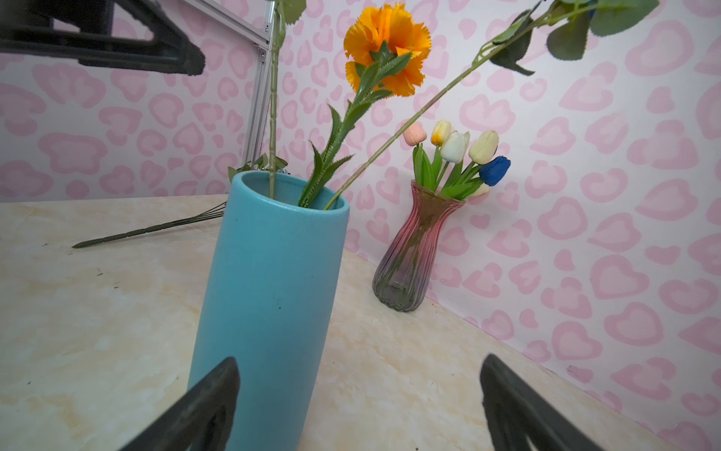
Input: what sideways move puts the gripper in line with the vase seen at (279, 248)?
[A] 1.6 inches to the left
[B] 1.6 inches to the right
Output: [A]
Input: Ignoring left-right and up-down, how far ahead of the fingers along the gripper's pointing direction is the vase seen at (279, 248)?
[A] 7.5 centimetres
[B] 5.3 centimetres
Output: [B]
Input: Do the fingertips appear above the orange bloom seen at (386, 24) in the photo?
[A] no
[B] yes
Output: [A]
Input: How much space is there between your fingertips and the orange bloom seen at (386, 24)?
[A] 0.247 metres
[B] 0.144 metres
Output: [A]
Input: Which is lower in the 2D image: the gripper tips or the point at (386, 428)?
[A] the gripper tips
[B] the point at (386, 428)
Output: [B]
